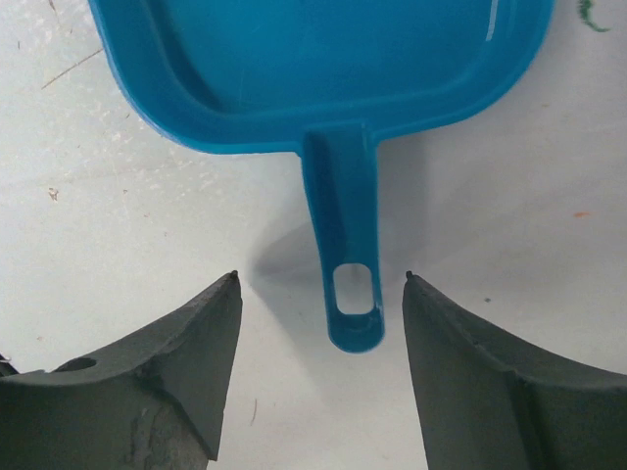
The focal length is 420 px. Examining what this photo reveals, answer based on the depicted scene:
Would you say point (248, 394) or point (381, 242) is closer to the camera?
point (381, 242)

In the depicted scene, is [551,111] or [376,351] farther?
[376,351]

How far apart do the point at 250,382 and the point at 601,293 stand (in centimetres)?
14.3

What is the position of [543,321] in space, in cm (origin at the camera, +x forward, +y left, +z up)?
(16.0, -8.9, -3.4)

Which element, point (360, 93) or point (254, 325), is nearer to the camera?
point (360, 93)

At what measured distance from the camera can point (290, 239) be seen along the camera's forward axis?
0.504ft

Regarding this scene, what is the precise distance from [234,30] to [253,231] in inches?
2.59

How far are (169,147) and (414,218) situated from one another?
87 mm

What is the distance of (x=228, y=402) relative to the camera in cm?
18.5

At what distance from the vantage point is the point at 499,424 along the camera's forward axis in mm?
67

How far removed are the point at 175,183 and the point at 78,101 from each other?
0.131 feet

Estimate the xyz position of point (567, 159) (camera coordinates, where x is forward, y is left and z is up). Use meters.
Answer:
(0.137, -0.084, 0.025)

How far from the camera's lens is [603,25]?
0.398ft

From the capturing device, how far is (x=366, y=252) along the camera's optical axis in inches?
5.70

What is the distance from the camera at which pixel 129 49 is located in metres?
0.12

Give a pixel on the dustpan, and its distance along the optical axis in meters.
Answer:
(318, 59), 0.130 meters

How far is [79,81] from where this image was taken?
137 mm

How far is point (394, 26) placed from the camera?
12.6 cm
